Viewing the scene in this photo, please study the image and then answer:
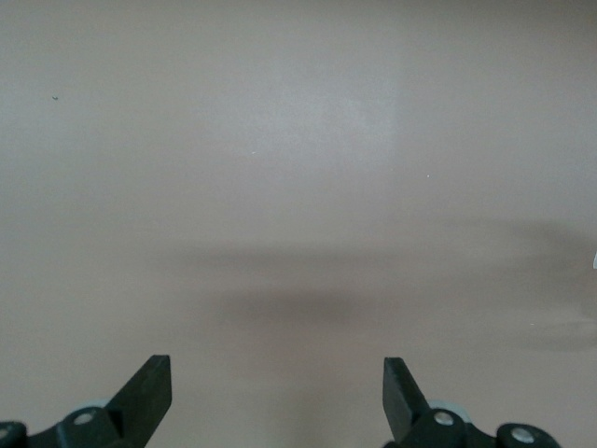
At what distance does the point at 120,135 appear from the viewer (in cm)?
55.8

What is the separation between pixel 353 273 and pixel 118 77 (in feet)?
1.56

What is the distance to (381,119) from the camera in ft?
1.82

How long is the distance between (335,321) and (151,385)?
0.49 metres

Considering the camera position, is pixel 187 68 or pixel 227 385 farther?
pixel 227 385

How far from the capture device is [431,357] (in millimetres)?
605

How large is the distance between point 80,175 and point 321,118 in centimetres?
38.9

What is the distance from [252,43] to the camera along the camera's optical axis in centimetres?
53.9

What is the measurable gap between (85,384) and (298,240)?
0.44 m

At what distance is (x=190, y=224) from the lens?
22.69 inches

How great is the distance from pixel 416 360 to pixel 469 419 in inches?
5.67

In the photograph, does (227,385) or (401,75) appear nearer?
(401,75)

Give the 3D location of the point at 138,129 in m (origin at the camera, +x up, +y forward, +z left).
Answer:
(0.153, 0.556, 0.252)

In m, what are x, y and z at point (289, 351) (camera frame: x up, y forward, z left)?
(-0.206, 0.604, 0.020)

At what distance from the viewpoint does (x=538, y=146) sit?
0.56 meters

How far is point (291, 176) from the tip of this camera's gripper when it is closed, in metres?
0.43

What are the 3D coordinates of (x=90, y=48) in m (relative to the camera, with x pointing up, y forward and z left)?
(0.271, 0.540, 0.317)

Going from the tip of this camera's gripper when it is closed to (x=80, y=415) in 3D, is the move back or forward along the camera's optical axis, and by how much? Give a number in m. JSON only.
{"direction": "back", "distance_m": 0.062}

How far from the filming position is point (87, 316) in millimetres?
596

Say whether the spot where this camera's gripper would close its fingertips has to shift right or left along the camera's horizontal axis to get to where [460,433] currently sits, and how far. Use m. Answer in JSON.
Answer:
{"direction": "right", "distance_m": 0.054}

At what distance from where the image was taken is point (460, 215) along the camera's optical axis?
0.57 metres

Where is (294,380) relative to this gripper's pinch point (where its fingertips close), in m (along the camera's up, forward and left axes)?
(-0.195, 0.446, 0.002)

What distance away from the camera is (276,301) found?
593mm

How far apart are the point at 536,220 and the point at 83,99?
737 mm
